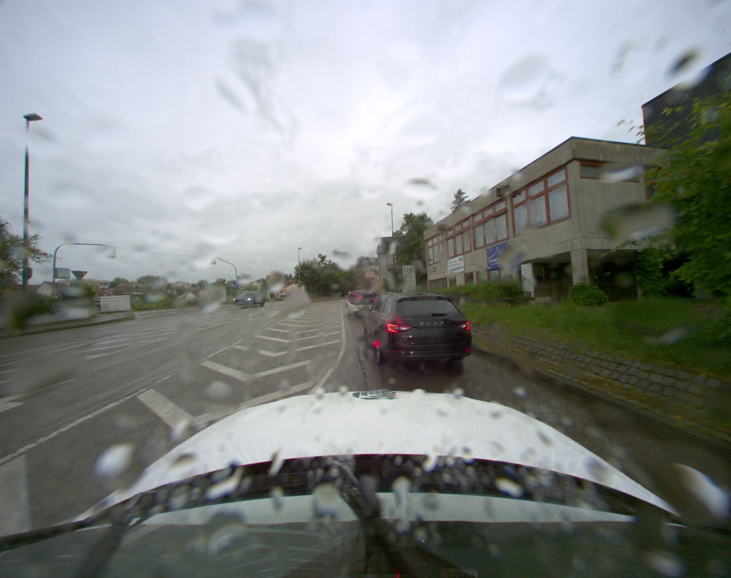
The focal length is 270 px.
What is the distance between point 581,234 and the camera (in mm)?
11929

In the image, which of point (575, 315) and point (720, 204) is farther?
point (575, 315)

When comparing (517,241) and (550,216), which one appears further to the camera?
(517,241)

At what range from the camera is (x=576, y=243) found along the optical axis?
1210cm

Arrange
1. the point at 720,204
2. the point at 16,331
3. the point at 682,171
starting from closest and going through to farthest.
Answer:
the point at 682,171 → the point at 720,204 → the point at 16,331

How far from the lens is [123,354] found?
7209mm

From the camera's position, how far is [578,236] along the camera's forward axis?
11964 millimetres

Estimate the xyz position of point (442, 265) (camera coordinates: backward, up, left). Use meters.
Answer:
(-24.00, 1.92, -6.31)

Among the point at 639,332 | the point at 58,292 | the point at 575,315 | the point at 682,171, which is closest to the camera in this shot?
the point at 682,171

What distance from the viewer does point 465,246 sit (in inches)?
874

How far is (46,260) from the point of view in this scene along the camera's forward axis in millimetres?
14688

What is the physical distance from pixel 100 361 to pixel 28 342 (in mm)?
6425

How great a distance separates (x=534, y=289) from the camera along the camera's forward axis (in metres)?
15.8

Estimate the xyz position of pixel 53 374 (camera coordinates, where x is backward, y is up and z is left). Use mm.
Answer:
(-5496, -1717, 6378)

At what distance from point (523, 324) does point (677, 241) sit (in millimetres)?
3320

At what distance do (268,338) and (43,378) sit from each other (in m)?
4.84

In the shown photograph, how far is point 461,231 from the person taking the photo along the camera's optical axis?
816 inches

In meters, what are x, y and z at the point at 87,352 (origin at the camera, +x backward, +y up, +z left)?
(-7.82, -1.83, 8.10)

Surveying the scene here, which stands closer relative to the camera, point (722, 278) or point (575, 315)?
point (722, 278)

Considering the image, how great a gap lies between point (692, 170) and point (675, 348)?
2.22 metres

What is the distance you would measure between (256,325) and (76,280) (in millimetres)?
14304

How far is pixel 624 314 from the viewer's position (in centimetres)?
503

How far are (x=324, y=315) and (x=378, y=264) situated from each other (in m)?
29.5
